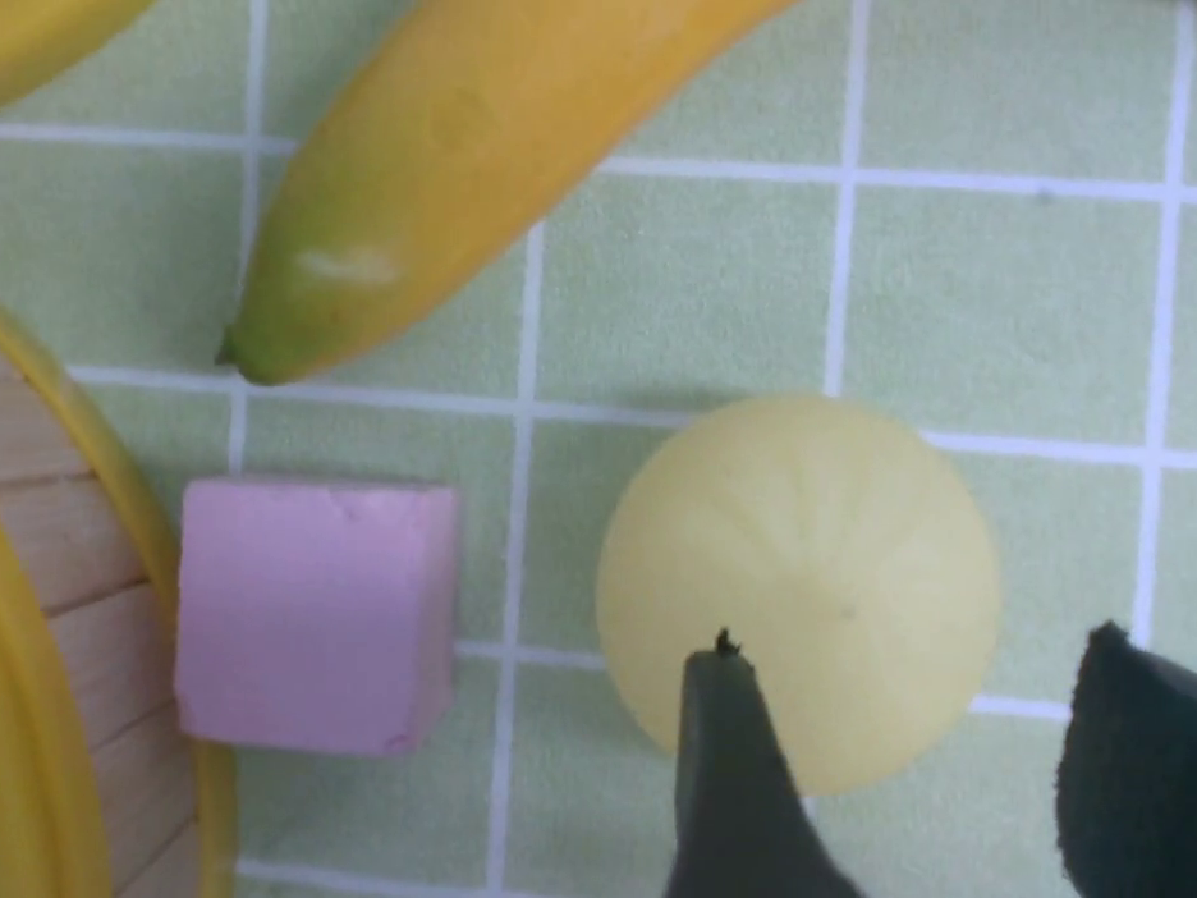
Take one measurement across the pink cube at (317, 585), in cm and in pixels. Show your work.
True size ≈ 3.8 cm
Opposite edges: (310, 751), (322, 478)
Size in pixels = √((322 − 310)² + (751 − 478)²) = 273 px
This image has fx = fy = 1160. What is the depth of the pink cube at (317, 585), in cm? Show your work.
Distance from the camera = focal length × true size ÷ size in pixels = 1160 × 3.8 ÷ 273 = 16.1 cm
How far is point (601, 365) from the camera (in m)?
0.191
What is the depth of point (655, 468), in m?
0.163
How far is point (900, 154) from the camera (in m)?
0.184
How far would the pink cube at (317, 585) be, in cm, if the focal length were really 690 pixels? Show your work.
Distance from the camera = focal length × true size ÷ size in pixels = 690 × 3.8 ÷ 273 = 9.6 cm
